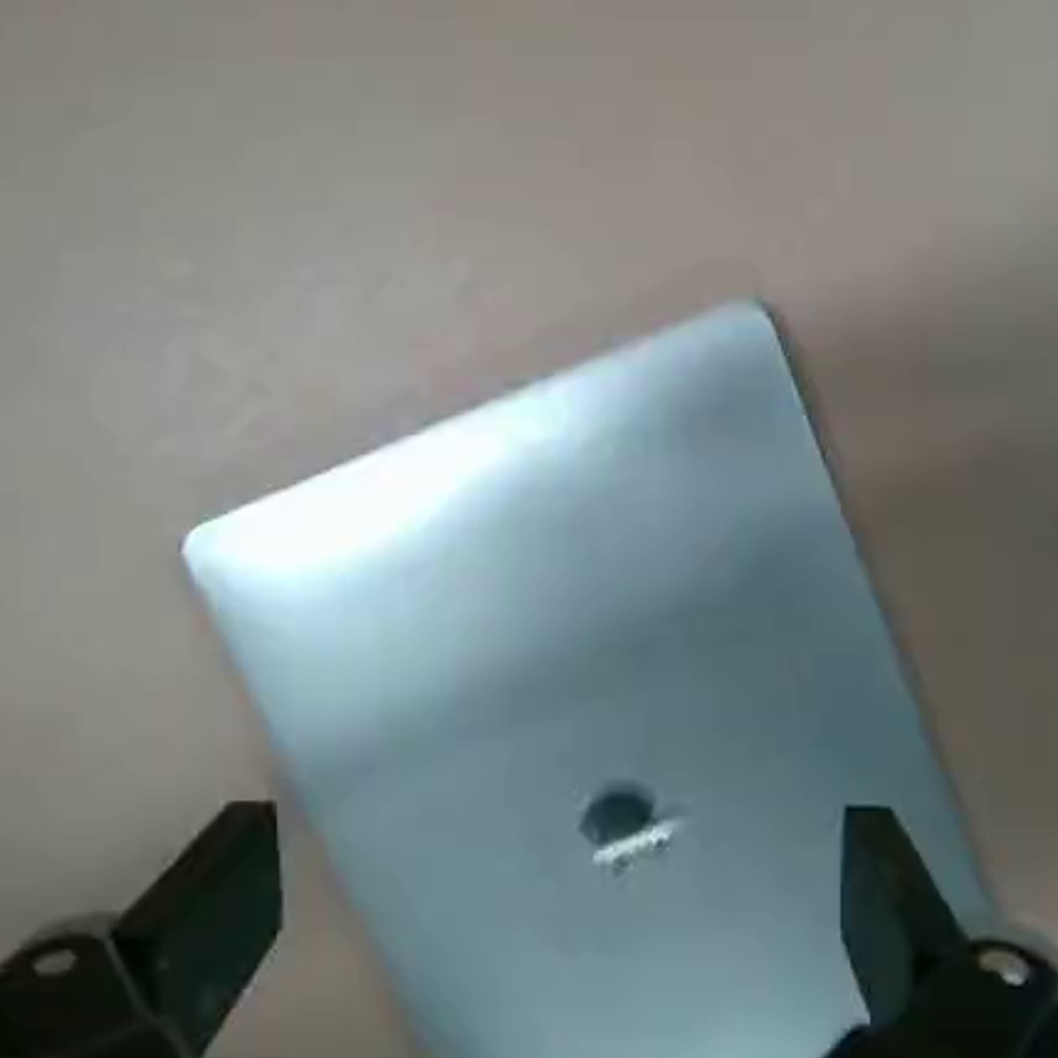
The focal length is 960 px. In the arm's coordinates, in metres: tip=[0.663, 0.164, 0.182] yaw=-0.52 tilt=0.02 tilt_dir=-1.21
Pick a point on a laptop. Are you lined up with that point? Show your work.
Laptop: at (567, 656)
Spot straight below the gripper: (594, 585)
Gap right in the image ~ -0.010 m
Gap up in the image ~ -0.025 m
Image right, in the arm's axes = (cos(yaw), sin(yaw)) = (cos(-0.52), sin(-0.52)) = (0.868, -0.497)
Image up, in the arm's axes = (-sin(yaw), cos(yaw)) = (0.497, 0.868)
Move = gap right * image right + gap up * image up = -0.010 * (0.868, -0.497) + (-0.025) * (0.497, 0.868) = (-0.021, -0.017) m
Goal = tip + move = (0.663, 0.164) + (-0.021, -0.017) = (0.642, 0.147) m
Distance to move = sqrt((-0.021)**2 + (-0.017)**2) = 0.027 m
Lined up (within 0.02 m)? 0.027 >= 0.02, so no
